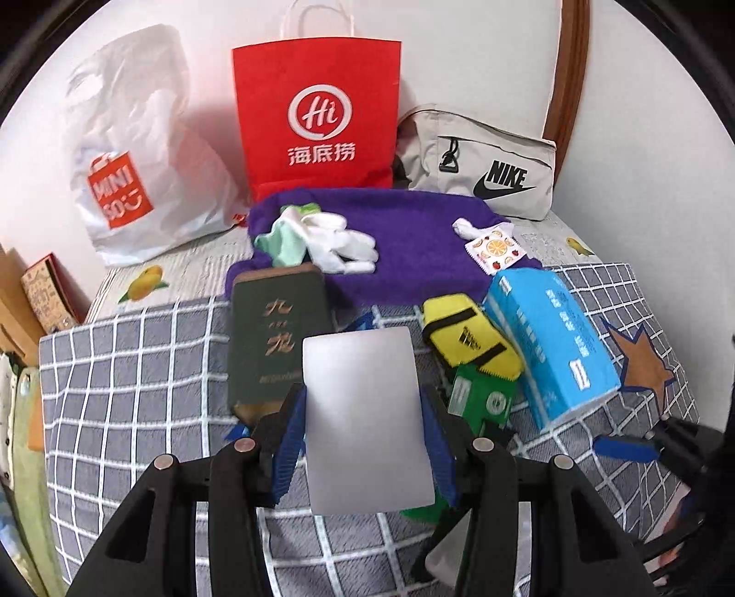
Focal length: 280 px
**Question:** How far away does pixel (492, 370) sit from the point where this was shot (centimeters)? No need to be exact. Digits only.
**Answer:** 22

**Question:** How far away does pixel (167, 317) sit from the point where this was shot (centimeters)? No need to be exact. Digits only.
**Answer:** 24

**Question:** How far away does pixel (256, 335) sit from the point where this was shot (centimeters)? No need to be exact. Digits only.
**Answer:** 19

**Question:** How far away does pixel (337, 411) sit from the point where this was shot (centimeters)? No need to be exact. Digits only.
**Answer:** 11

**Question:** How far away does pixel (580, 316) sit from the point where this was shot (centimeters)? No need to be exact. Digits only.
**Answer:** 22

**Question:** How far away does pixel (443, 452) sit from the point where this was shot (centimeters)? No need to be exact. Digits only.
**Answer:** 8

